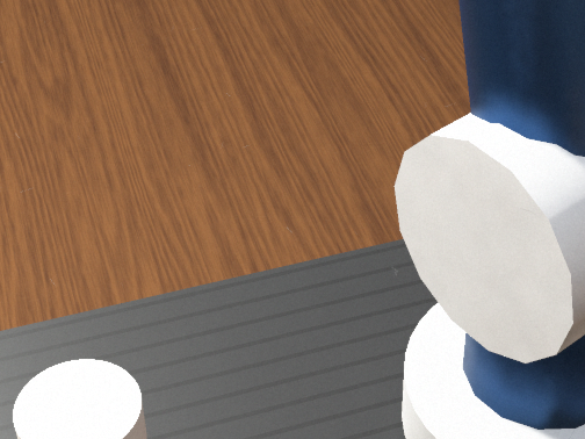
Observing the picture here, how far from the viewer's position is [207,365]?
55.8 centimetres

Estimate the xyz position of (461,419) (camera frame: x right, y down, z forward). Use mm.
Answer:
(64, 76, 488)

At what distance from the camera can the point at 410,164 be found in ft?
1.432

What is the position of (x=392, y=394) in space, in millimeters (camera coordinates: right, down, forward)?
(42, 73, 543)

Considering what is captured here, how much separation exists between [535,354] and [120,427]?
0.169 metres

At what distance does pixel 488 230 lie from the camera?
417 millimetres

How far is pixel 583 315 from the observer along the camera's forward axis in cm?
40.3

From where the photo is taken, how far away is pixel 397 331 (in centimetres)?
57.0

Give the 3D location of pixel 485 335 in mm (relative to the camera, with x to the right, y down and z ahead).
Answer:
(67, 40, 445)

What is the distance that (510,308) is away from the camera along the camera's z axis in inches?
16.78

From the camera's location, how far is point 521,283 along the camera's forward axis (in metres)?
0.415

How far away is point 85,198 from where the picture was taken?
1703 mm

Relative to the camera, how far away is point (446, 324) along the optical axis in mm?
524
